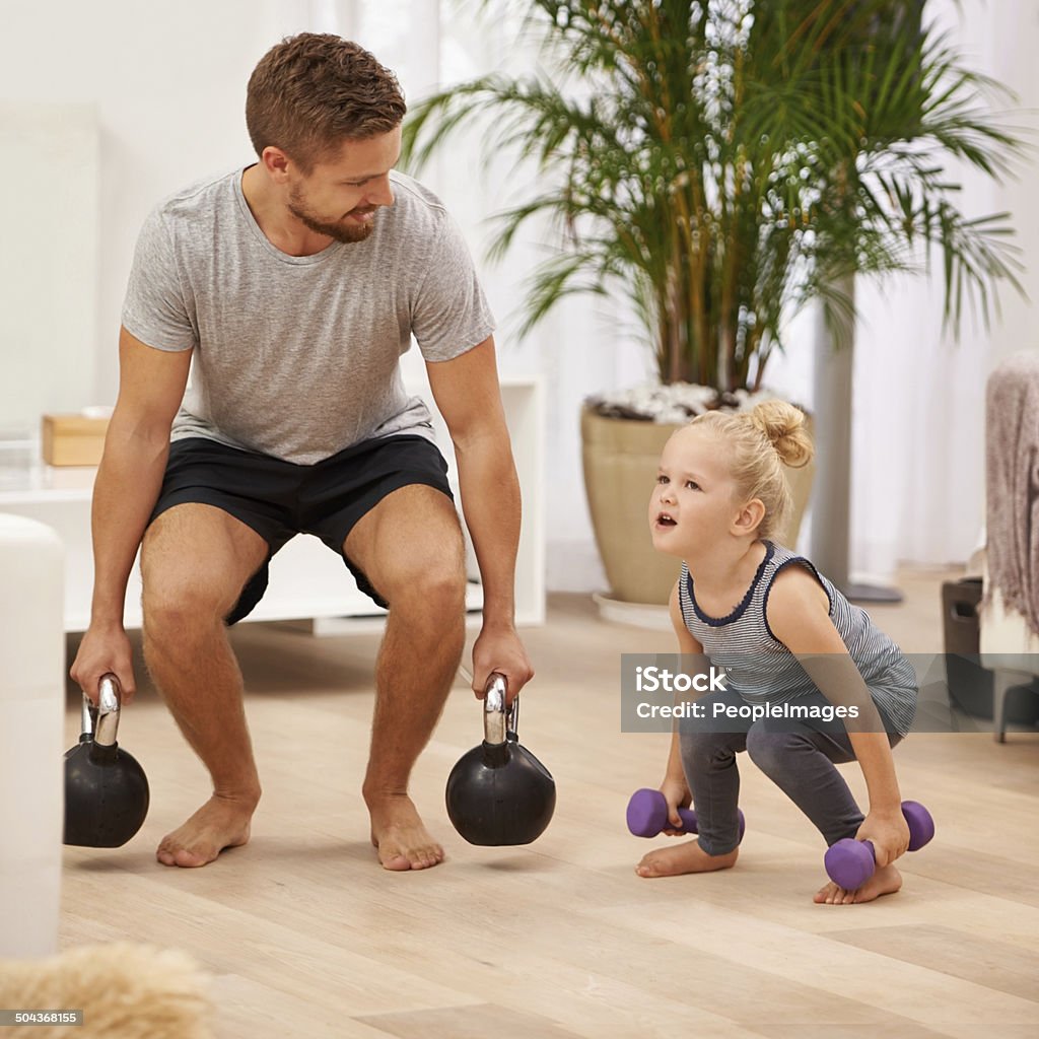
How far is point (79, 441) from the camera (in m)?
6.258
